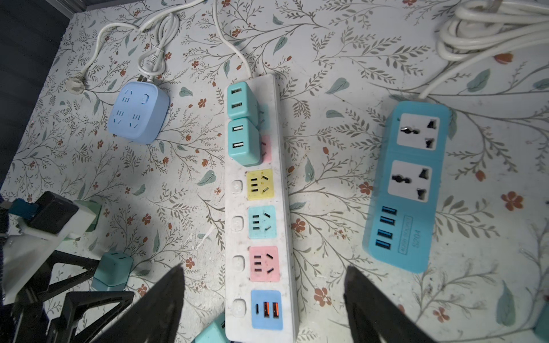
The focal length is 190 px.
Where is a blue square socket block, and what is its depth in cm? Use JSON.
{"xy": [243, 106], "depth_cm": 21.1}
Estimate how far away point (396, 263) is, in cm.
17.9
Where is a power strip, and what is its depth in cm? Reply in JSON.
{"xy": [262, 318], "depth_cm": 20.3}
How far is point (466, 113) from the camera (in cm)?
21.4
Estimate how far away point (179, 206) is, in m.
0.299
